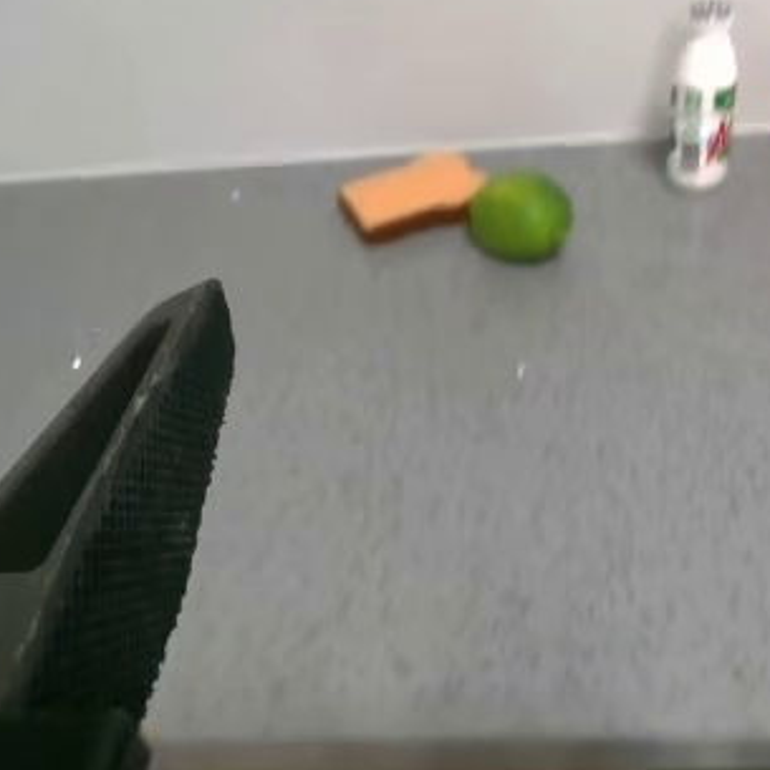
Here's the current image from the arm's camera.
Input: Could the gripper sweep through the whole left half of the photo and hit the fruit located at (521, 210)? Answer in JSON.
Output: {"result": "no"}
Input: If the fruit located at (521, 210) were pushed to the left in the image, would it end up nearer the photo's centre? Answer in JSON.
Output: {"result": "yes"}
